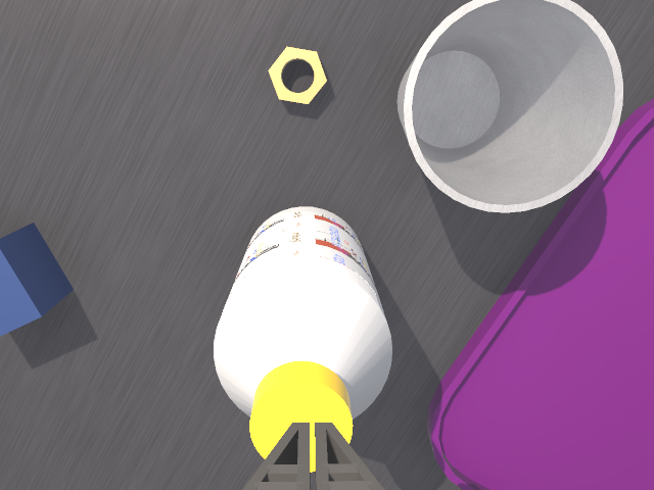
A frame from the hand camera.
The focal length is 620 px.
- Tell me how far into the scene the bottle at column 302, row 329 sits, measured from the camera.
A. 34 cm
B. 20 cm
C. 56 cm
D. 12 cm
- B. 20 cm
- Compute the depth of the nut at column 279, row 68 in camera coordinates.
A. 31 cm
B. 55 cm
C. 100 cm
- A. 31 cm
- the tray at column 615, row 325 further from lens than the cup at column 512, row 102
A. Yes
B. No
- A. Yes
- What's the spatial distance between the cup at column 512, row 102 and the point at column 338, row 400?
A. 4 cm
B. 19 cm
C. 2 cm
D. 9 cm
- B. 19 cm
